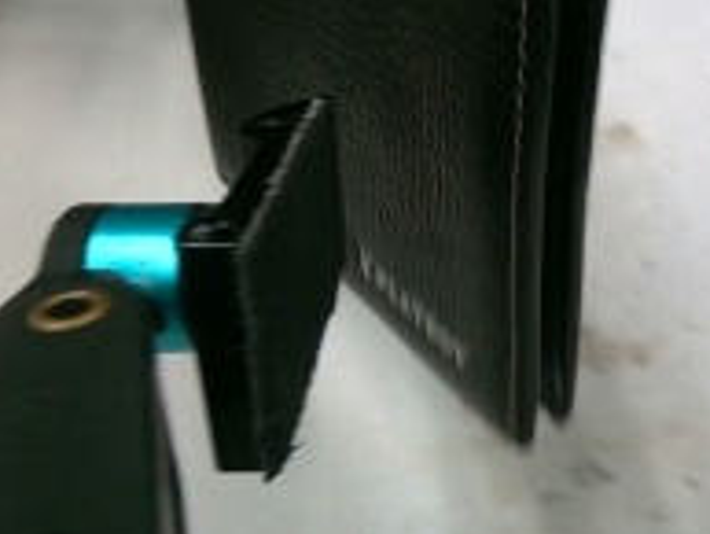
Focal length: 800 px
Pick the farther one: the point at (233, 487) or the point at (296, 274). the point at (233, 487)
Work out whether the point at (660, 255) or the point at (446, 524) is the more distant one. the point at (660, 255)
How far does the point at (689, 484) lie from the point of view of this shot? 16.0 centimeters
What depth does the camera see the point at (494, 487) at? 17.0 centimeters
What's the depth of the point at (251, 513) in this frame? 17.9 centimeters
